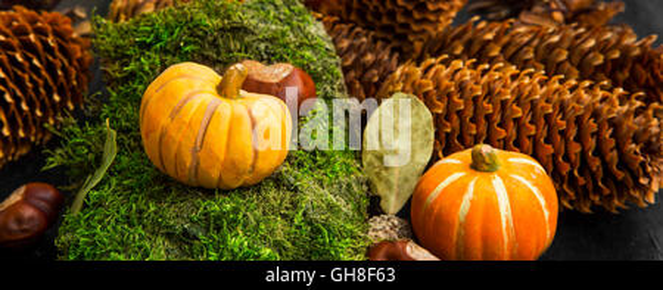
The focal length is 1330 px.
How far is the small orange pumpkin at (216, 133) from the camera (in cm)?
57.3
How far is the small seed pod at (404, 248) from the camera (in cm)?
57.6
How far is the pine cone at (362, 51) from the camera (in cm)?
66.6
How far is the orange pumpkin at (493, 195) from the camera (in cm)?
58.6
